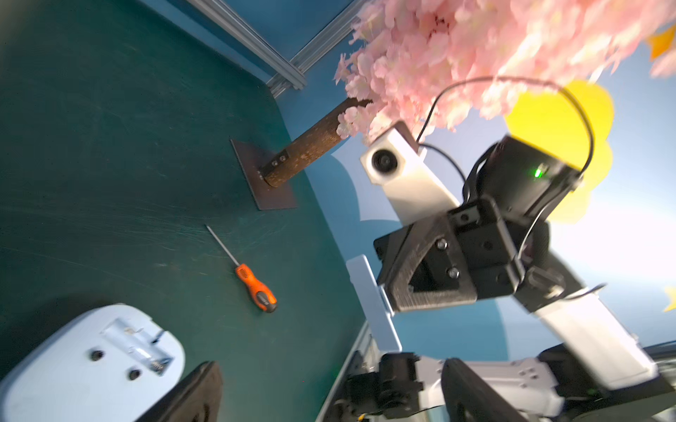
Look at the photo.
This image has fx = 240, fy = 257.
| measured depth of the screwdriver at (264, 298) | 34.6 centimetres |
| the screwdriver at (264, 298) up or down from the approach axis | down |
